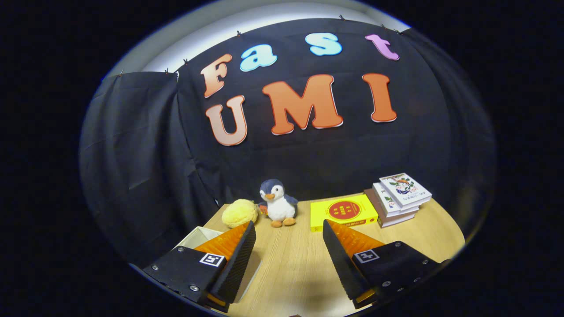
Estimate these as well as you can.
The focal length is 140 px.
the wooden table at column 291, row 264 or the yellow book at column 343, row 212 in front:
The wooden table.
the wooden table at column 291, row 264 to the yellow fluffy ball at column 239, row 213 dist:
30.8 centimeters.
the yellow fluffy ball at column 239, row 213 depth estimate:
53.6 centimeters.
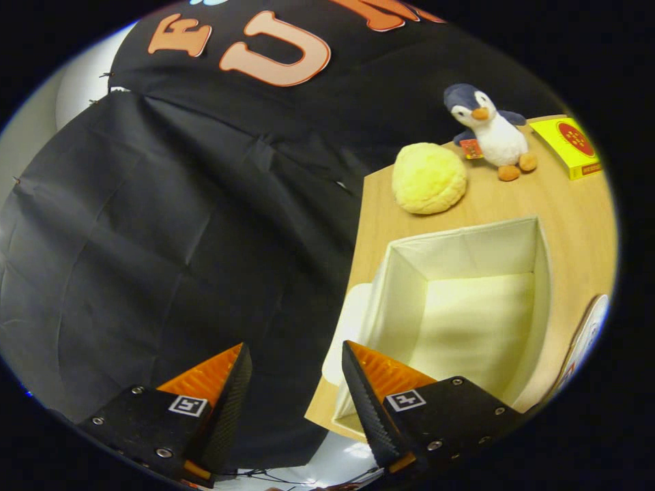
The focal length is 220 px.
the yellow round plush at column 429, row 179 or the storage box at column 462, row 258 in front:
The storage box.
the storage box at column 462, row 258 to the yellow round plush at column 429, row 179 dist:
18.6 centimeters.
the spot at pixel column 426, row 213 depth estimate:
41.8 centimeters.
